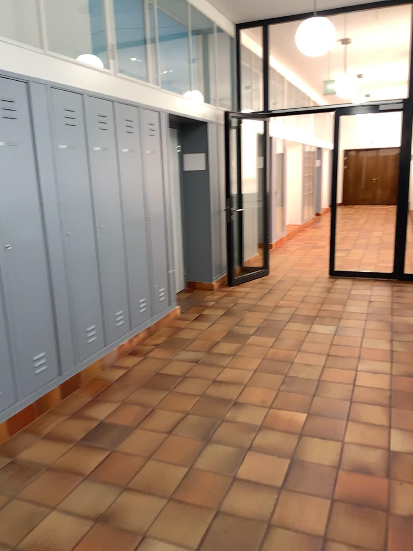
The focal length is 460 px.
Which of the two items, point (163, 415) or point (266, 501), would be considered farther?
point (163, 415)

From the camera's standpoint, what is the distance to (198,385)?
11.4 ft

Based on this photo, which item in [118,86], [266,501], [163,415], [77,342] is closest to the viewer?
[266,501]

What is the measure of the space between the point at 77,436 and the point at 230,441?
944 mm

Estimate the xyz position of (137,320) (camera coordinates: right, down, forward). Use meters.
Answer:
(-0.65, 0.49, 4.39)

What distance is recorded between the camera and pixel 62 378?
11.1 feet

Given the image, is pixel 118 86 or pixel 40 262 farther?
pixel 118 86

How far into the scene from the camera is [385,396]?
3232mm

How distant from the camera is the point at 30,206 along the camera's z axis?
297 centimetres

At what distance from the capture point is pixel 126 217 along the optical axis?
412 centimetres

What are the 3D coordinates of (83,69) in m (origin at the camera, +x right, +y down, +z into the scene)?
(-0.91, -1.49, 3.41)

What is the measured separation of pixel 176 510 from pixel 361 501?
0.89 metres

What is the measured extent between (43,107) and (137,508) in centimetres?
249

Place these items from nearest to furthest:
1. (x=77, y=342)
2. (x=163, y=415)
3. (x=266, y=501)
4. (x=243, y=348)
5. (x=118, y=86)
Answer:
(x=266, y=501)
(x=163, y=415)
(x=77, y=342)
(x=118, y=86)
(x=243, y=348)

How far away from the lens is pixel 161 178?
4723 millimetres

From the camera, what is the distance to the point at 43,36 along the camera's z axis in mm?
3549

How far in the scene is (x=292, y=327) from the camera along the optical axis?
4.67m

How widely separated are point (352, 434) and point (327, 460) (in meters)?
0.33

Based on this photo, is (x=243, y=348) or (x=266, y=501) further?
(x=243, y=348)

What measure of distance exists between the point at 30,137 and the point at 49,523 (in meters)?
2.21

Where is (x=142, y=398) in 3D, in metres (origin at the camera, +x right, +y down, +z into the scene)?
(-0.46, 0.92, 3.28)

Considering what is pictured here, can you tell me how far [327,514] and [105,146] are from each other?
3.02 m

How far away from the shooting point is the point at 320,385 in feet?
11.2
